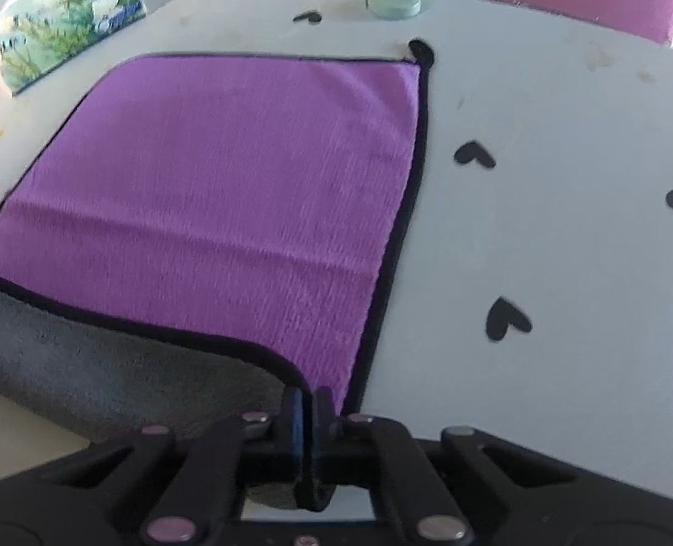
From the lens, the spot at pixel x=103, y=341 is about 19.2 cm away.
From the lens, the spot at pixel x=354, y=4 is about 39.8 cm away.
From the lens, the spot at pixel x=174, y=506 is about 5.8 cm away.
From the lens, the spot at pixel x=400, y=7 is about 37.1 cm away.
